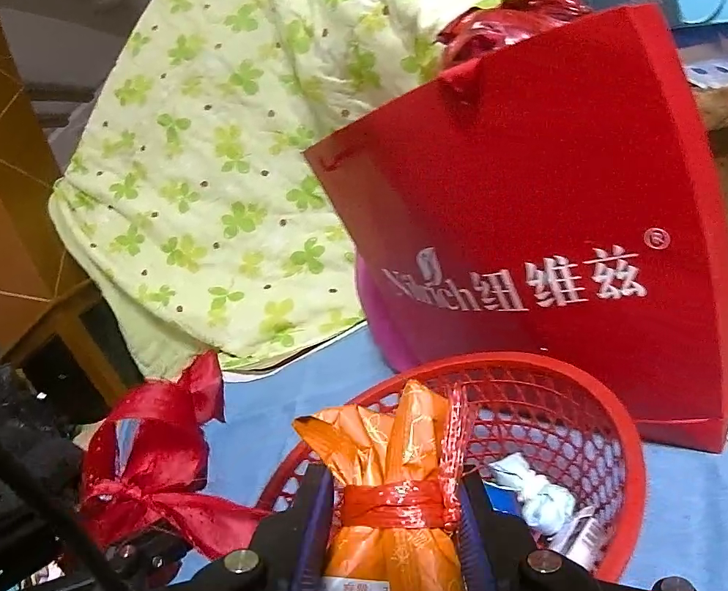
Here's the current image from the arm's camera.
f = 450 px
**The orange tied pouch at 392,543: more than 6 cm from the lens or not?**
yes

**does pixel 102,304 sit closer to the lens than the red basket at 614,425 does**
no

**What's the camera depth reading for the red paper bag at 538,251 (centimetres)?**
27.5

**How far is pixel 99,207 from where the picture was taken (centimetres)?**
121.3

